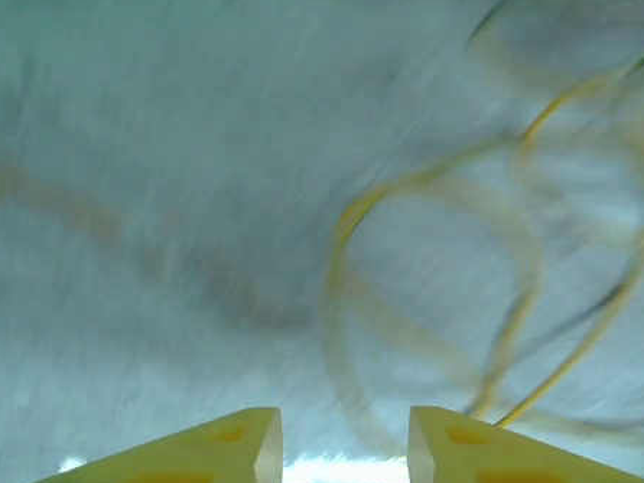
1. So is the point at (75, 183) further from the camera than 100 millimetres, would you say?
Yep
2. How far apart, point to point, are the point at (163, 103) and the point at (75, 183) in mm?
30 millimetres
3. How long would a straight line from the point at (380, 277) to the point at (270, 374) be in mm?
39 millimetres
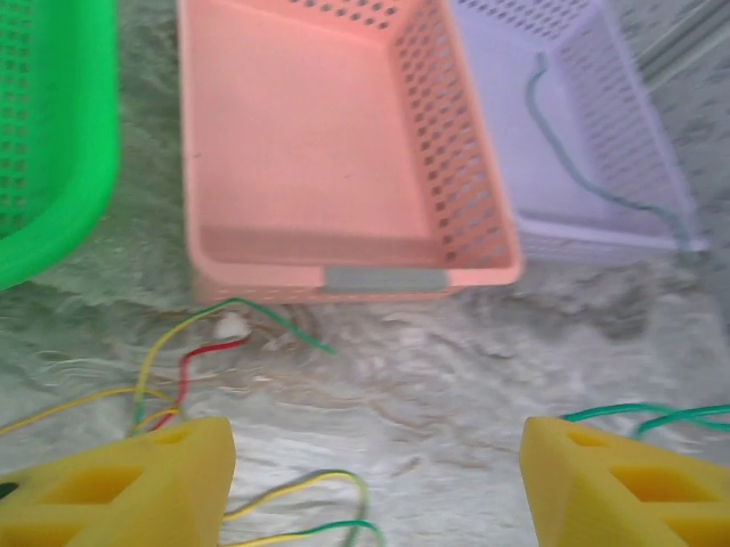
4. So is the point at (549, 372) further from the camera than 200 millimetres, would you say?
Yep
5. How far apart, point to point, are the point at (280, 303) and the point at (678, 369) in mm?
432 millimetres
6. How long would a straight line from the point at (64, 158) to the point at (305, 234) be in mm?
161 millimetres
